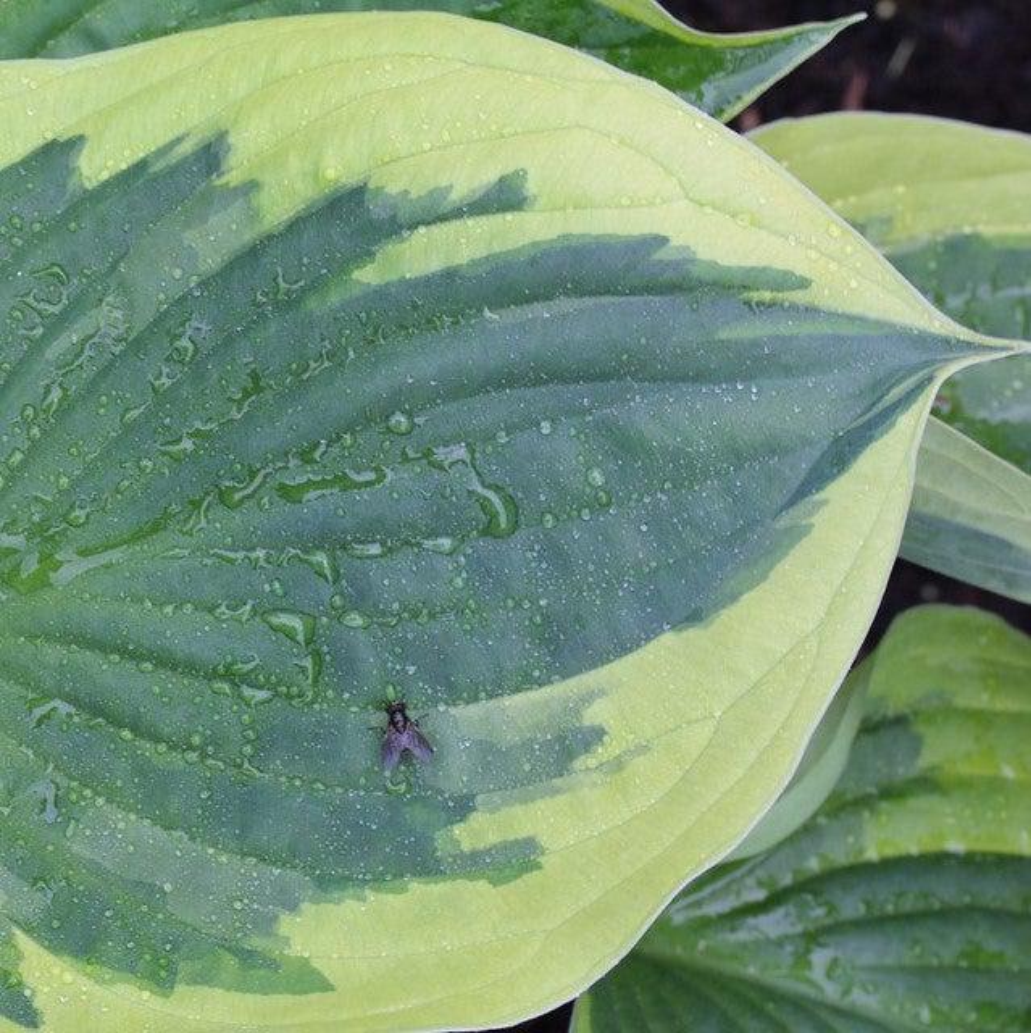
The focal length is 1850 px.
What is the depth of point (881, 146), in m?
0.285
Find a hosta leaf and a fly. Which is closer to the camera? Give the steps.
Hosta leaf: at (813, 769), depth ~ 26.3 cm
Fly: at (402, 738), depth ~ 22.1 cm
Compare the depths: 22.1 < 26.3
Answer: fly
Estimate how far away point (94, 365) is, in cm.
22.6
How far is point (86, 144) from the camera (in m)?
0.221
